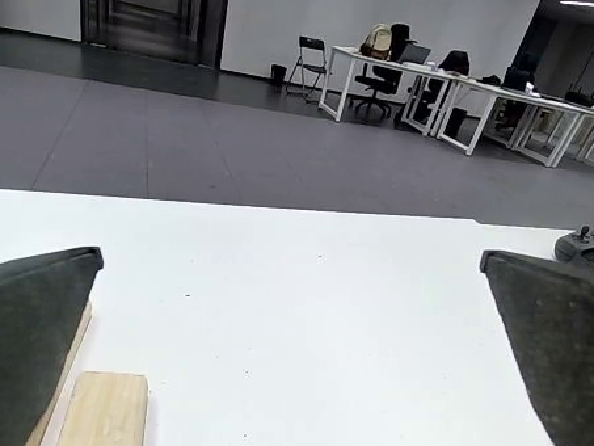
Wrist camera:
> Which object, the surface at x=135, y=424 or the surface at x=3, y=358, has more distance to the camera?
surface at x=135, y=424
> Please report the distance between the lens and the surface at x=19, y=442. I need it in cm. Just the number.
6.7
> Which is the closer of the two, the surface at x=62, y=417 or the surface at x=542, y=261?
surface at x=542, y=261
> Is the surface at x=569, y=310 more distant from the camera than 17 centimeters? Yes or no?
no
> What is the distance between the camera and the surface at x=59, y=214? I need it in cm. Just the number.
37.2
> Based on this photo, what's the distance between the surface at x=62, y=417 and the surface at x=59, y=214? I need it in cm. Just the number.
22.5
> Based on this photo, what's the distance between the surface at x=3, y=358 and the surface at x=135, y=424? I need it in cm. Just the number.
16.4
